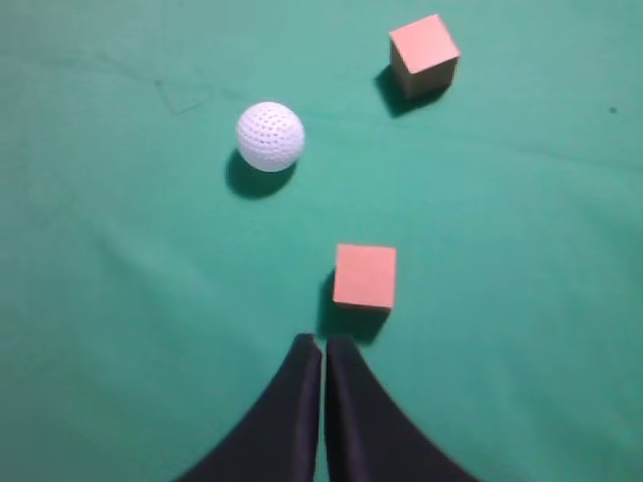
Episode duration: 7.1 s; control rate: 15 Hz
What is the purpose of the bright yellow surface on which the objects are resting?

The surface on which the objects are resting is green, not yellow.

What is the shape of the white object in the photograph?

Round, like a sphere

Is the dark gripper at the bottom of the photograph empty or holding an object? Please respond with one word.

Empty

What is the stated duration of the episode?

The stated duration of the episode is 7.1 s.

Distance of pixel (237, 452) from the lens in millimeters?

68 mm

